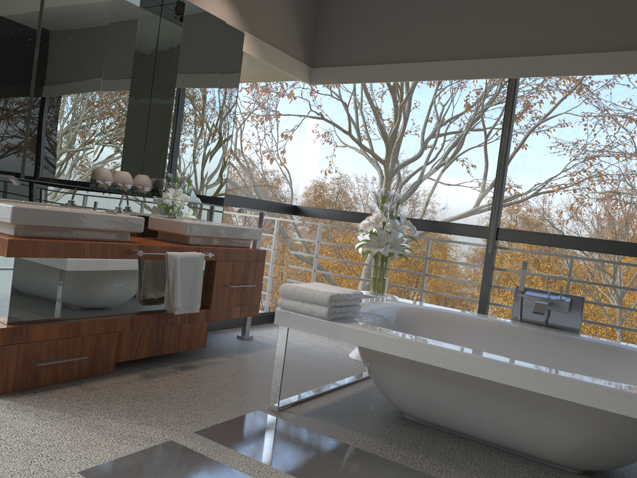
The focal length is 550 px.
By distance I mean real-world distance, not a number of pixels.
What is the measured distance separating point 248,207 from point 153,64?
132 centimetres

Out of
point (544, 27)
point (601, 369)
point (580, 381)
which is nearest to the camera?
point (580, 381)

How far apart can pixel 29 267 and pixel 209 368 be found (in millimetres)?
1201

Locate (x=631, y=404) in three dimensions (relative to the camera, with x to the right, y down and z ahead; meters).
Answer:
(1.09, 0.59, 1.91)

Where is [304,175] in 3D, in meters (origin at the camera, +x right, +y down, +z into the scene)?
(-0.20, -0.82, 7.79)

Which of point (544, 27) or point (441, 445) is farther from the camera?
point (544, 27)

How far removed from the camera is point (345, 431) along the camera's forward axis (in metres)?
2.58

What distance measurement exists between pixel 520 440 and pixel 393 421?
2.07 feet

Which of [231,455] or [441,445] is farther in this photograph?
[441,445]

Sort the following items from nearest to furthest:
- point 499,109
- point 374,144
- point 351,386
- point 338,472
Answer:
point 338,472, point 351,386, point 499,109, point 374,144

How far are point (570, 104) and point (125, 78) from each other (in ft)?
14.3

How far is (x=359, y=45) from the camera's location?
15.6 feet

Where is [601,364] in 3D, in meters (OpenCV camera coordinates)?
(1.52, 0.70, 2.96)

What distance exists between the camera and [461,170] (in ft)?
20.2

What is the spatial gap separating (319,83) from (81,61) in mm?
2315

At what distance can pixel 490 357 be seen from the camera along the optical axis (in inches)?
87.0

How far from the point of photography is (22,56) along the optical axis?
2853 millimetres

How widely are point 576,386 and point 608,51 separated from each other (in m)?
2.67

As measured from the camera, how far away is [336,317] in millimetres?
2620

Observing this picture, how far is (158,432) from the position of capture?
2.30 meters

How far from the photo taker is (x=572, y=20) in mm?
3844

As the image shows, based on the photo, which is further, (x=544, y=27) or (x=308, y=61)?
(x=308, y=61)

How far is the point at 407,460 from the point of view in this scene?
234 cm
